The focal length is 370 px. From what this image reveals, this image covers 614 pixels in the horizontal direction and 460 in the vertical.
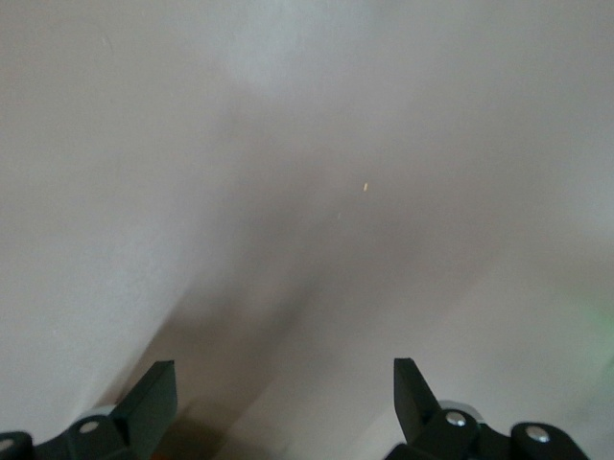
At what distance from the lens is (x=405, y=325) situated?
0.503 meters

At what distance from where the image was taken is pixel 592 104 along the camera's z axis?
0.408 m

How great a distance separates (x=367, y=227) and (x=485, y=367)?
0.298 metres

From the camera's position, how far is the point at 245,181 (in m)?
0.412

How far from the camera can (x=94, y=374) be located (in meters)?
0.492

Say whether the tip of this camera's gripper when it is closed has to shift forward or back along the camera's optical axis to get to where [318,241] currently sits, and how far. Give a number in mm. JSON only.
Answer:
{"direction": "forward", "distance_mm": 283}

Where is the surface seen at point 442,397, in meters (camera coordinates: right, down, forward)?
(0.202, 0.252, 0.559)

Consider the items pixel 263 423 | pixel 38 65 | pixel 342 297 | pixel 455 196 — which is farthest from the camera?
pixel 263 423

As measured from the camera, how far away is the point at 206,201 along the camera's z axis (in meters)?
0.417

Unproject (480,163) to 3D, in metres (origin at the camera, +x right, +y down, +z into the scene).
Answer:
(0.196, -0.078, 0.424)

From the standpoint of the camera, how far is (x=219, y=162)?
401mm

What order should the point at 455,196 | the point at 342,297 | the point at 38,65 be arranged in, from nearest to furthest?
1. the point at 38,65
2. the point at 455,196
3. the point at 342,297

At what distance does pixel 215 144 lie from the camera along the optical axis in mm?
394

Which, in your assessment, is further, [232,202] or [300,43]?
[232,202]

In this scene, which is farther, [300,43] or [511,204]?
[511,204]

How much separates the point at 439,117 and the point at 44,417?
649 mm

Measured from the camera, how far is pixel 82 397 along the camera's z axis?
0.506 m

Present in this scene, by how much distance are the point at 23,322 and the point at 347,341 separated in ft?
1.347

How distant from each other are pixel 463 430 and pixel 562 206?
454 millimetres

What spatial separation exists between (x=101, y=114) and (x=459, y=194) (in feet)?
1.312

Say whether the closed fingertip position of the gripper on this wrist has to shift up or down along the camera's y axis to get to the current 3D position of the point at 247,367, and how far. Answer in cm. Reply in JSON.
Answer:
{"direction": "down", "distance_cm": 12.8}

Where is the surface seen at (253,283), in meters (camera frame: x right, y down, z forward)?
(-0.069, 0.064, 0.461)

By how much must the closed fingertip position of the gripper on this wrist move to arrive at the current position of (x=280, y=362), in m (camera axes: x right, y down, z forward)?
(-0.029, 0.122, 0.348)

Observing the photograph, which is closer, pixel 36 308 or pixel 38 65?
pixel 38 65

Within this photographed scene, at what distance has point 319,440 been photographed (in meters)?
0.574

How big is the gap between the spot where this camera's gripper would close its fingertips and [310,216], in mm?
281

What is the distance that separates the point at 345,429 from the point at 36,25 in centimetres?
62.9
